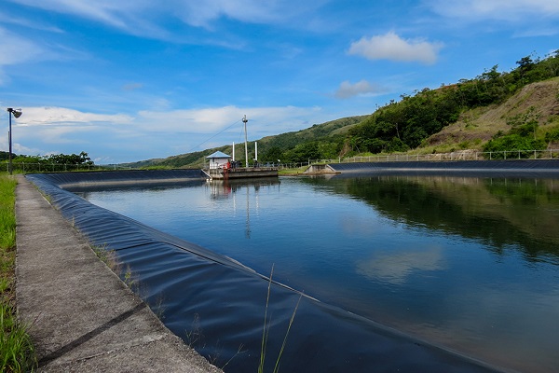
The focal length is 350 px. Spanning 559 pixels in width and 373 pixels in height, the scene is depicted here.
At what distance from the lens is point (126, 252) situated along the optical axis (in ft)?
16.5

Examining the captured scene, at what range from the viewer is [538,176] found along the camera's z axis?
909 inches

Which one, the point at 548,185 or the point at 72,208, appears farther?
the point at 548,185

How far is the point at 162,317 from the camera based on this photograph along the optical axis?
2.89 meters

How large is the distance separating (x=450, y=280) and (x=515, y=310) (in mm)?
1095

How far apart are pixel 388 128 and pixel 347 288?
56.0 metres

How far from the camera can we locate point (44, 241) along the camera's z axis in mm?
5117

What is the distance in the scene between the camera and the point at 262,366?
2.07 metres

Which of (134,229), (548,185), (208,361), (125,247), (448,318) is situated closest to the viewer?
(208,361)

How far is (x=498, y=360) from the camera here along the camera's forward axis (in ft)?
10.5

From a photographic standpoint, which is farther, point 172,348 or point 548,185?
point 548,185

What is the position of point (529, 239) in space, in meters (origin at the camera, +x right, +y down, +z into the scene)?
(5.32, 1.12, 7.48)

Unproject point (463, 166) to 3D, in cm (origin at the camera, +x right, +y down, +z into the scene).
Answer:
(1649, -180, 3155)

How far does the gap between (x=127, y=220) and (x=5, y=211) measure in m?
2.34

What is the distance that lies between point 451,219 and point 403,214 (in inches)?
60.6

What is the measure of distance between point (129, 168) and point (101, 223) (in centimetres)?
3263

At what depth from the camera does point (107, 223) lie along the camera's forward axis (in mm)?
7195

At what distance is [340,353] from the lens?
2.35 metres

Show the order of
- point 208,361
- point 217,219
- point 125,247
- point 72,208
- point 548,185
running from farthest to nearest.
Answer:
point 548,185, point 217,219, point 72,208, point 125,247, point 208,361

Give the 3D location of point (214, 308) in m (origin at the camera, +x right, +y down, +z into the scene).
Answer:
(-0.57, 1.07, 3.11)

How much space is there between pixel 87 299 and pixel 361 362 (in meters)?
2.25

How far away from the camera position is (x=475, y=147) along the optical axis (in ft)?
125

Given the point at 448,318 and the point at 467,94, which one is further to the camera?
the point at 467,94
